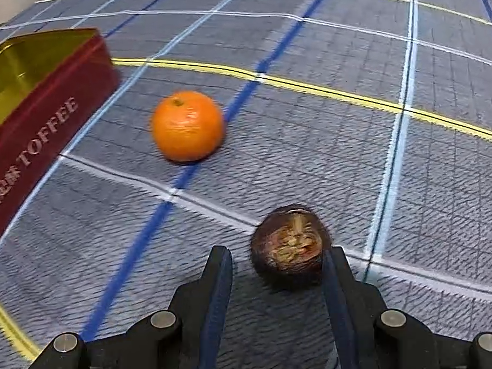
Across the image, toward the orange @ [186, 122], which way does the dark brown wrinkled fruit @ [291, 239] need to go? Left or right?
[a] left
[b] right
a
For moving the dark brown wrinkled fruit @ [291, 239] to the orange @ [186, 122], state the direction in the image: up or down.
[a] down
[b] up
b
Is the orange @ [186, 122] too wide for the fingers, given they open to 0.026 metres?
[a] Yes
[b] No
a
